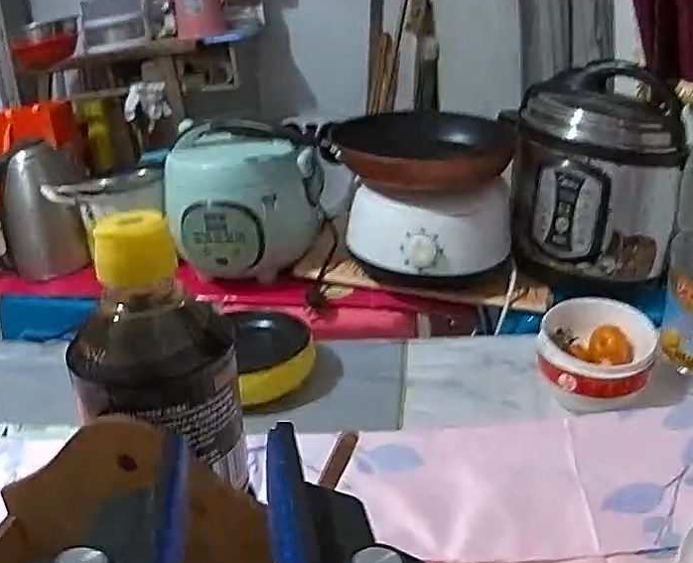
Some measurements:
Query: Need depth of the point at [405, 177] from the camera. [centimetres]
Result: approximately 72.1 cm
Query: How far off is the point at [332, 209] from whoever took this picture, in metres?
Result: approximately 0.897 m
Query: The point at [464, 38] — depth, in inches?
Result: approximately 78.0 in
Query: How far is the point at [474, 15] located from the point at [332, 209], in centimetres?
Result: approximately 139.9 cm
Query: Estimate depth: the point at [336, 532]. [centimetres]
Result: approximately 8.7 cm
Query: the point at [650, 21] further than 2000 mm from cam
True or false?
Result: false
